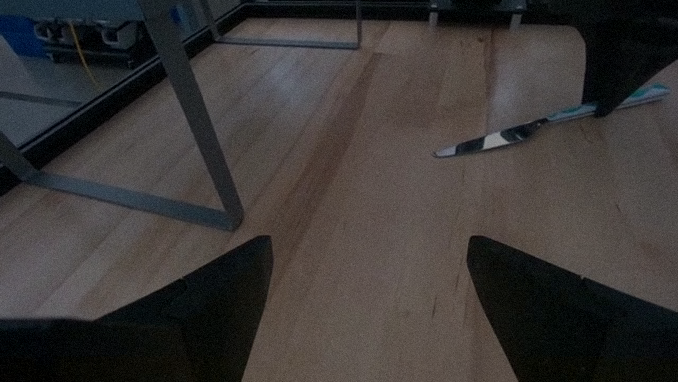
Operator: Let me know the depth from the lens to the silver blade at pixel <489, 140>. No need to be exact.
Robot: approximately 11 inches
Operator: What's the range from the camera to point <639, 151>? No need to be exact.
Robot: approximately 11 inches
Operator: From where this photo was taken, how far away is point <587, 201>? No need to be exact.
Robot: approximately 9 inches
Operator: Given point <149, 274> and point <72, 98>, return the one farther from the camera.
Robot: point <72, 98>
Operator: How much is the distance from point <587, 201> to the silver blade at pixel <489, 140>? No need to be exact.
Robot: approximately 3 inches
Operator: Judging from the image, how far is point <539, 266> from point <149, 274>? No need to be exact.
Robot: approximately 9 inches
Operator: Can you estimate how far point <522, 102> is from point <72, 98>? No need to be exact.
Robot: approximately 111 inches
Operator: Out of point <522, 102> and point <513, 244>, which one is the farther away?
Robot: point <522, 102>
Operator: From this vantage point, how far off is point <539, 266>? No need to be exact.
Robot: approximately 3 inches
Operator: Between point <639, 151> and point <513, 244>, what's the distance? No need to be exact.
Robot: approximately 6 inches
